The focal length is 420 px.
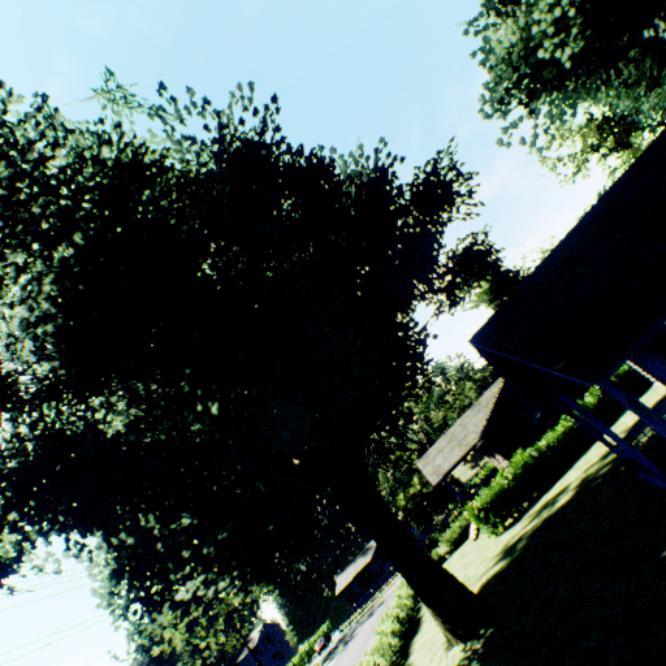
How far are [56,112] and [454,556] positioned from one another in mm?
34196

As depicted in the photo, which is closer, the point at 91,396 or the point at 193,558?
the point at 193,558

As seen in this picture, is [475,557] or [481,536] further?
[481,536]

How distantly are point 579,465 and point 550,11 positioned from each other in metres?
20.1

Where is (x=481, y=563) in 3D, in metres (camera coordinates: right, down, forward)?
(7.82, 12.14, 21.00)

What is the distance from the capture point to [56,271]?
9906 millimetres

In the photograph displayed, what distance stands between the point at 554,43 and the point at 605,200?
10.3m

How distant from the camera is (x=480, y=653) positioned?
11.7 m

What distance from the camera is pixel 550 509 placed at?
60.6 ft

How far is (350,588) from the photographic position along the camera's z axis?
245 ft

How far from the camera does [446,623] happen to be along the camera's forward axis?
1411 centimetres

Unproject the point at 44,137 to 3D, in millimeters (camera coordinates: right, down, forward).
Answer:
(-8739, -5899, 13220)

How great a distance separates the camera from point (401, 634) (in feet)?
67.9

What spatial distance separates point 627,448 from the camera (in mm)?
10517

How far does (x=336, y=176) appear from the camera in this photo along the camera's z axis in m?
19.2

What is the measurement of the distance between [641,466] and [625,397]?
6730 millimetres

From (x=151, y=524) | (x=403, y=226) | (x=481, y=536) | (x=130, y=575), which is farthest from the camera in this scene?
(x=481, y=536)

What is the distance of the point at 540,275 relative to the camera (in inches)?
361

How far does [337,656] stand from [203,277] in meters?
44.2

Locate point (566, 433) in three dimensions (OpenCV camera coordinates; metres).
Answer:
(13.54, 5.90, 23.48)

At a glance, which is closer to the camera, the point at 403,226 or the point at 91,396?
the point at 91,396

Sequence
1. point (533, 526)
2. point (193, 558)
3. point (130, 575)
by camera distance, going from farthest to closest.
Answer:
point (533, 526) > point (130, 575) > point (193, 558)

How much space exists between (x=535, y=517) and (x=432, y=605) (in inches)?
324
